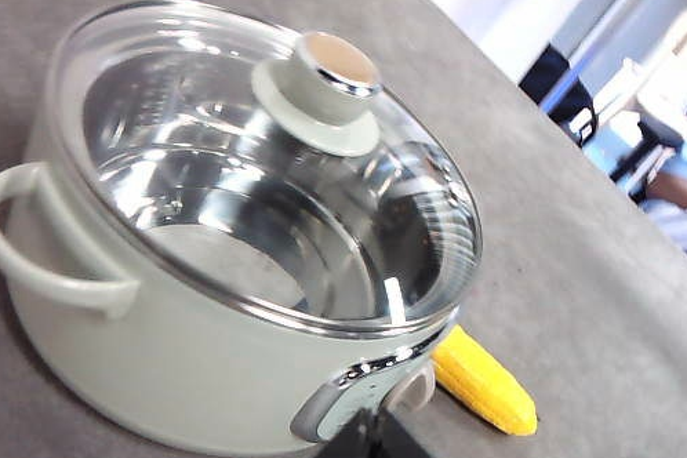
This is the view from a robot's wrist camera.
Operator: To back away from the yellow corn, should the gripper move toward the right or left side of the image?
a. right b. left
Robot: b. left
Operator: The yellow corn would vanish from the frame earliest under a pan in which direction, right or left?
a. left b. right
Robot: a. left
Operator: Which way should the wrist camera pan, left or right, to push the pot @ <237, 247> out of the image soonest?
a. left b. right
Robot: b. right
